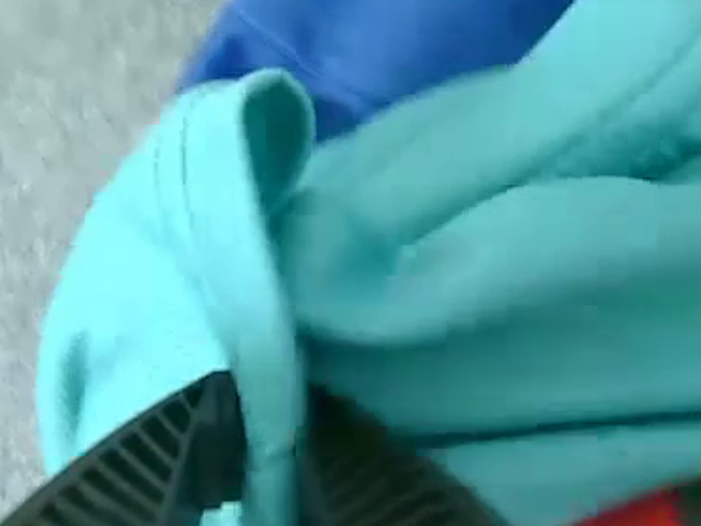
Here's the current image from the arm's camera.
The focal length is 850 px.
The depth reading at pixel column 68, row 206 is 0.303 meters.
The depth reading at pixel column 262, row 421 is 0.124 meters.
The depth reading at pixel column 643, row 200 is 0.128 meters.
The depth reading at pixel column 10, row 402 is 0.320 meters.
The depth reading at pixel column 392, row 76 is 0.230 meters.
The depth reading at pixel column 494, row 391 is 0.131 meters.
